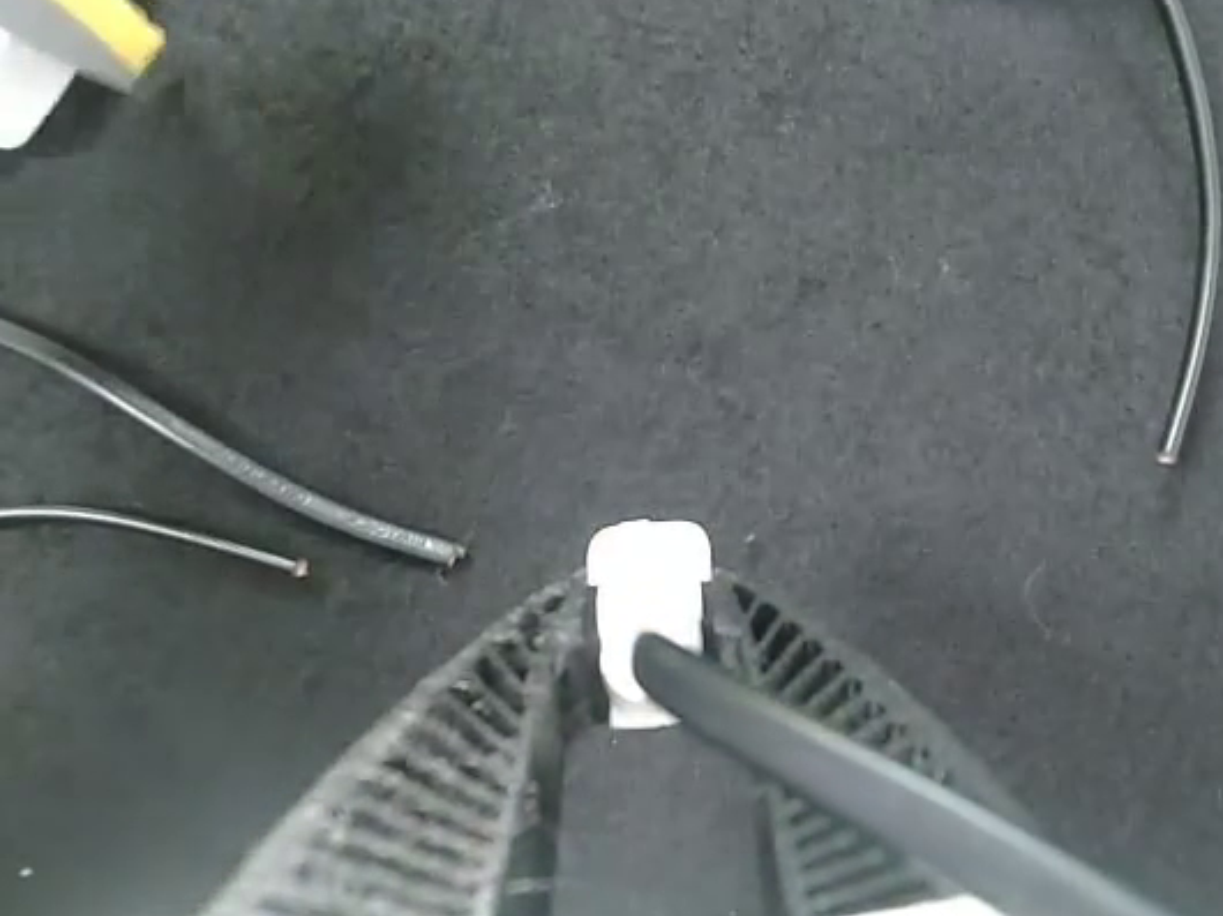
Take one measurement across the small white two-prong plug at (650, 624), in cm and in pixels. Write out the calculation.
Physical span ≈ 1.3 cm
Opposite edges: (596, 624), (702, 624)
Apparent span = 702 - 596 = 106 px
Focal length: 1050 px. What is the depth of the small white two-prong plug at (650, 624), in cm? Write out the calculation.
Distance from the camera = focal length · physical span / apparent span = 1050 · 1.3 / 106 = 12.9 cm
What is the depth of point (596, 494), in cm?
18.8
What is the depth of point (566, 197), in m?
0.199
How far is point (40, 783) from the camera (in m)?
0.176
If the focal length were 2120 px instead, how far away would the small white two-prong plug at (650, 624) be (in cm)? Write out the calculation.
Distance from the camera = focal length · physical span / apparent span = 2120 · 1.3 / 106 = 26.0 cm
